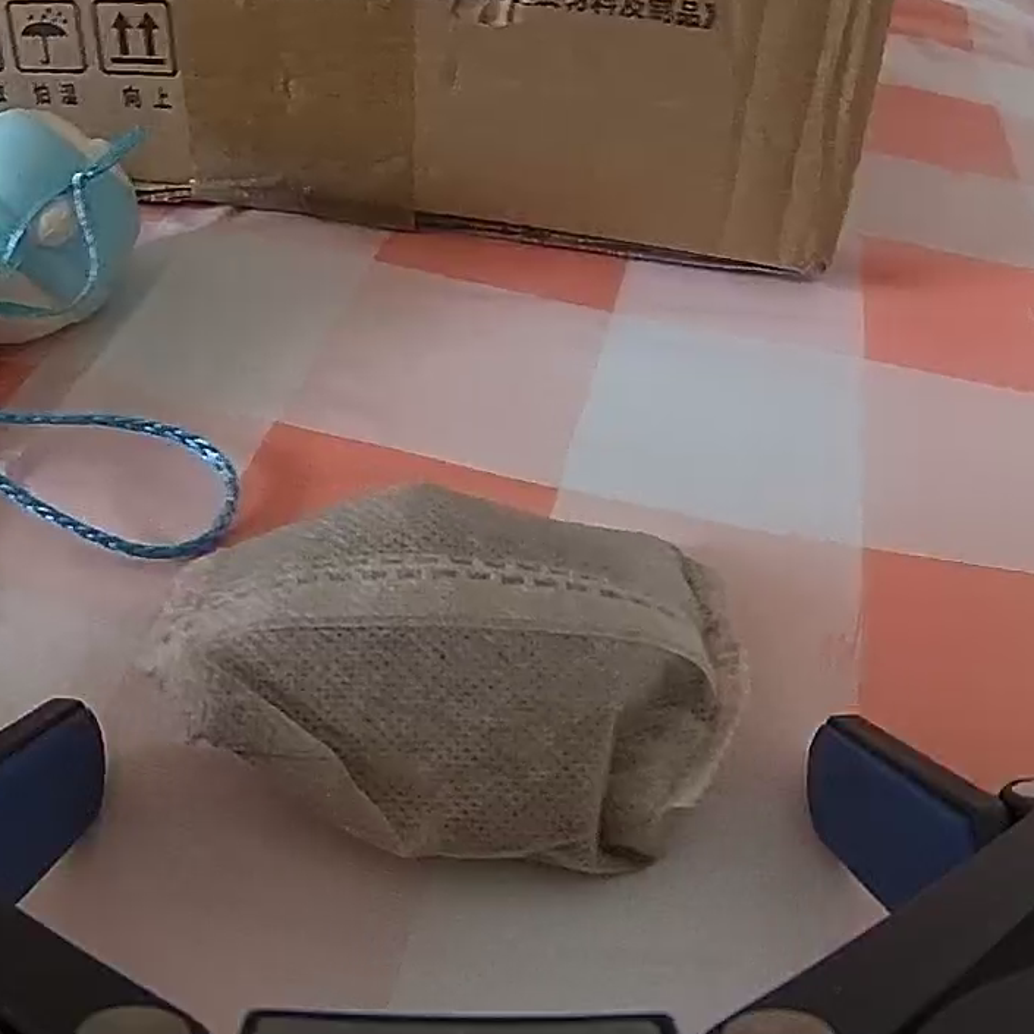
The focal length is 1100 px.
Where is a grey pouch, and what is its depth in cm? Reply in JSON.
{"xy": [459, 675], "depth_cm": 13.6}
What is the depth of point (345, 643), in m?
0.14
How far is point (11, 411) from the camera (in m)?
0.20
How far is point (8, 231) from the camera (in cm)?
19.2
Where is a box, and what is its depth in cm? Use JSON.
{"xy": [540, 72], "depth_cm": 21.9}
